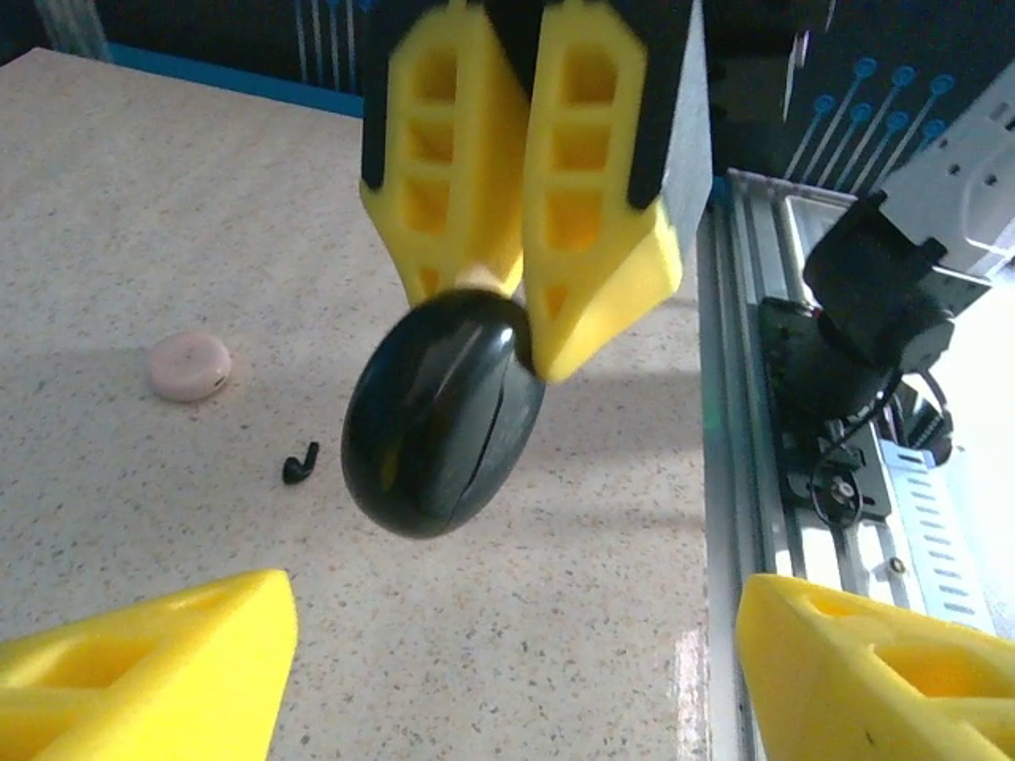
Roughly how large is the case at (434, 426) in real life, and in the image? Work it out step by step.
Physical size ≈ 4.4 cm
Edge pixels: (384, 527), (499, 296)
Apparent size = sqrt((499 - 384)^2 + (527 - 296)^2) = 258 px
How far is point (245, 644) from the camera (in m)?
0.075
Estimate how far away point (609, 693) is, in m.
0.306
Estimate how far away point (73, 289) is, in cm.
43.1
